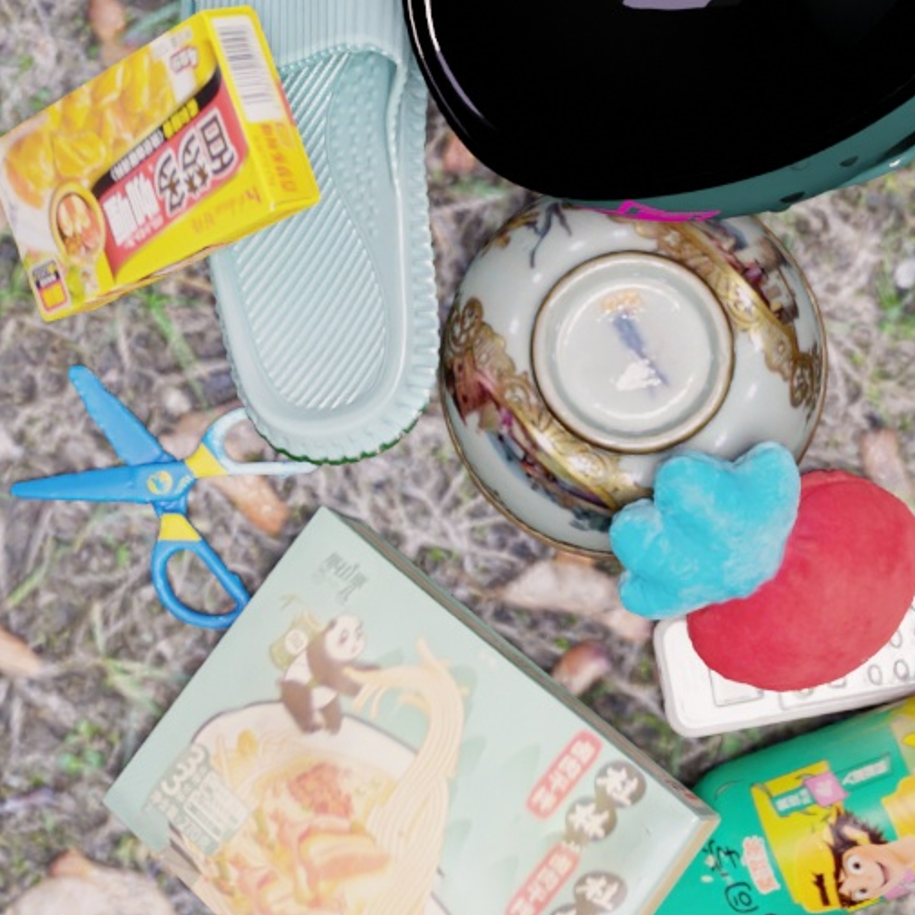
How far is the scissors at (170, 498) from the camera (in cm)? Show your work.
Edge pixels: (14, 484), (249, 600)
True span parallel to the image plane ≈ 10.6 cm
Apparent span = √((249 − 14)² + (600 − 484)²) = 262 px
Focal length ≈ 1660 px
Depth = focal length × true span ÷ apparent span = 1660 × 10.6 ÷ 262 = 67.2 cm
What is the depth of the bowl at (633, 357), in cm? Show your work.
Edge pixels: (440, 372), (830, 372)
True span parallel to the image plane ≈ 14.9 cm
Apparent span = 830 − 440 = 390 px
Depth = focal length × true span ÷ apparent span = 1660 × 14.9 ÷ 390 = 63.4 cm
